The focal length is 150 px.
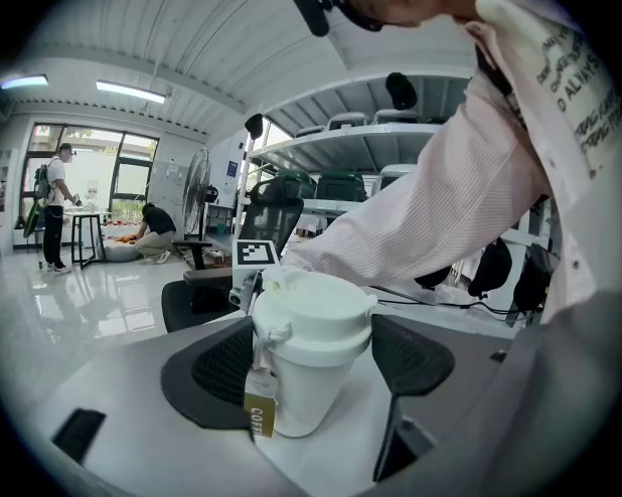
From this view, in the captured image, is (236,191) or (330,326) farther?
(236,191)

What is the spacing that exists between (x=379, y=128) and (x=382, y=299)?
82.8cm

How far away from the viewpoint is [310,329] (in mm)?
66

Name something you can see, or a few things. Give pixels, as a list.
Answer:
- small tag [259,412]

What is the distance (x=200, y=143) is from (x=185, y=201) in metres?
3.394

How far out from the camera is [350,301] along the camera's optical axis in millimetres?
84

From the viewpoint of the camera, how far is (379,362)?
7.7cm

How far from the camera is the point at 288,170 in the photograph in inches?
42.34

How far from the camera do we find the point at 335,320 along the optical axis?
0.216 feet

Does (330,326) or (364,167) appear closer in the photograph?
(330,326)

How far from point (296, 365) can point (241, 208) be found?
54.03 inches

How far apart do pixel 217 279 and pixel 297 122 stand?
1555mm

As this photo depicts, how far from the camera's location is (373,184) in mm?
753

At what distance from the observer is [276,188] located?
788 mm

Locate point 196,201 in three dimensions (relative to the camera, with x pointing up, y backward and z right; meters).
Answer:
(0.422, -1.154, -1.034)

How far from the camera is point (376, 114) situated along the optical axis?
0.711 m

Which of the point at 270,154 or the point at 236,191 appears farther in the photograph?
the point at 236,191

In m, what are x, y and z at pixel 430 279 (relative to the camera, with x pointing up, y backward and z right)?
(-0.121, -0.498, 0.463)
